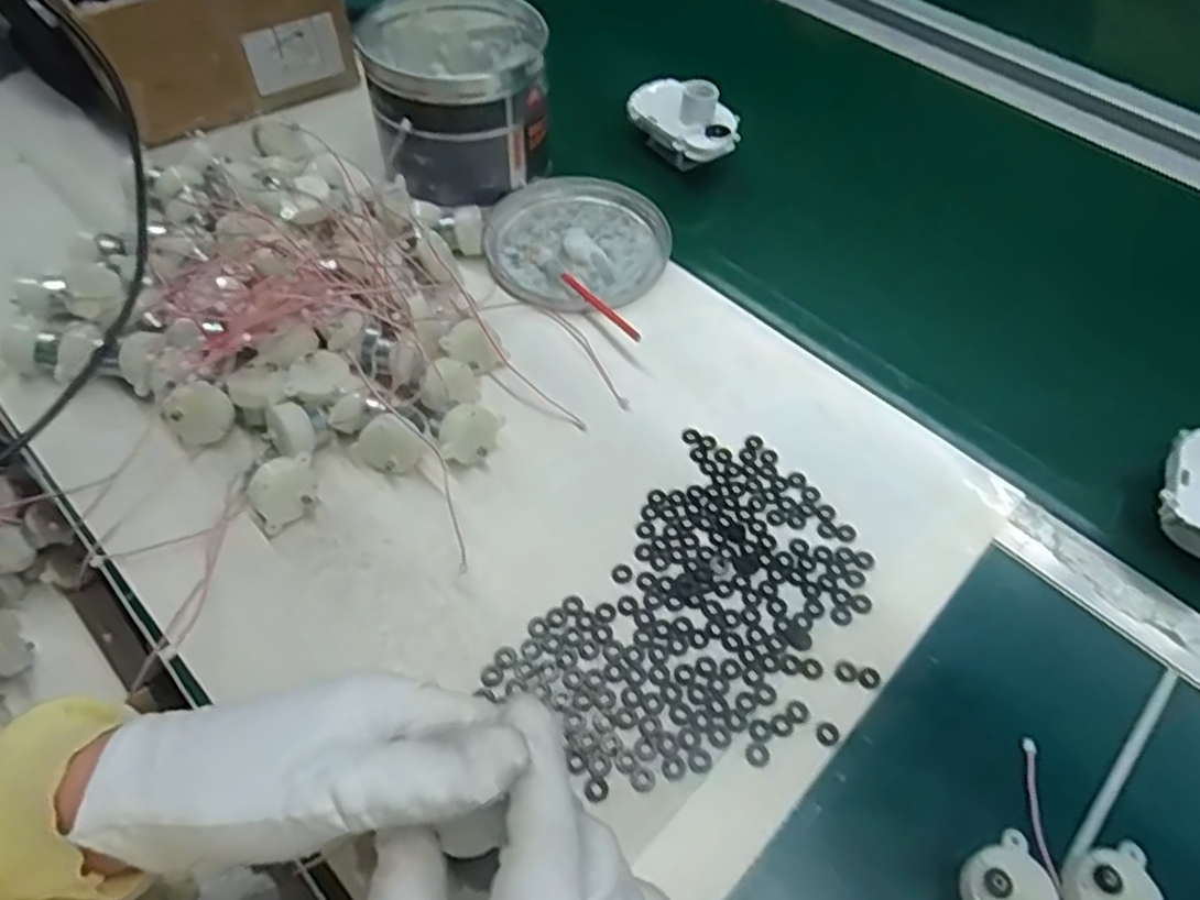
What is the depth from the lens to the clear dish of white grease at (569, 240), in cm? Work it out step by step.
Opposite edges: (483, 245), (671, 245)
Actual size across the line of sight ≈ 13.6 cm
Size in the image = 671 - 483 = 188 px
Focal length ≈ 730 px
Depth = focal length × actual size / size in the image = 730 × 13.6 / 188 = 52.8 cm
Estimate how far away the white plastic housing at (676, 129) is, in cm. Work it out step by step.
Opposite edges: (627, 117), (739, 117)
Actual size across the line of sight ≈ 9.0 cm
Size in the image = 739 - 627 = 112 px
Depth = focal length × actual size / size in the image = 730 × 9.0 / 112 = 58.7 cm
